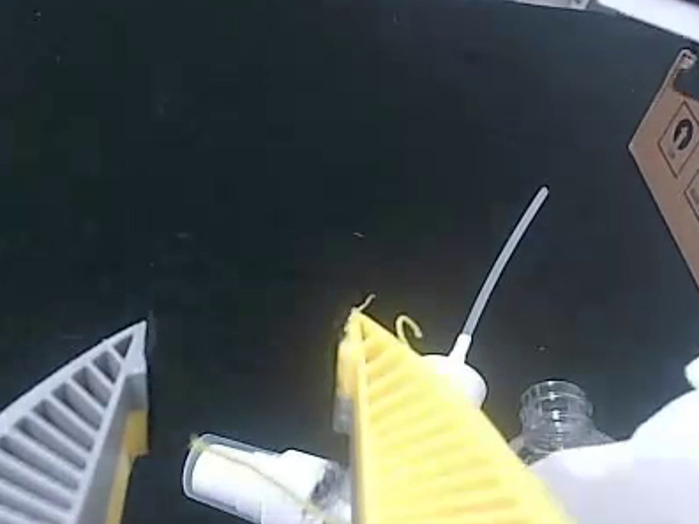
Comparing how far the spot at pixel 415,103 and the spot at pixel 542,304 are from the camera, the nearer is the spot at pixel 542,304.
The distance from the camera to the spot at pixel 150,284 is 0.289 m.
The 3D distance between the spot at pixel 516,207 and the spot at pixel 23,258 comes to 0.212 m.
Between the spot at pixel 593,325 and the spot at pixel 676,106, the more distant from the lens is the spot at pixel 676,106.
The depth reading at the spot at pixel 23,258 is 0.285 m.
